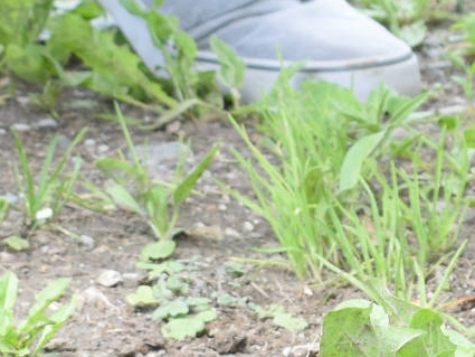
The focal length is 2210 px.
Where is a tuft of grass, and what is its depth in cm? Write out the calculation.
Position in the image: (357, 186)
Edge pixels: (253, 115), (459, 250)
Size in pixels = √((459 - 253)² + (250 - 115)²) = 246 px
True size ≈ 11.8 cm
Distance = focal length × true size / size in pixels = 2210 × 11.8 / 246 = 106.0 cm
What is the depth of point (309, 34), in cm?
121.8
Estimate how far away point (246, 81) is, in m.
1.21
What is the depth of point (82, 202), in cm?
108.0
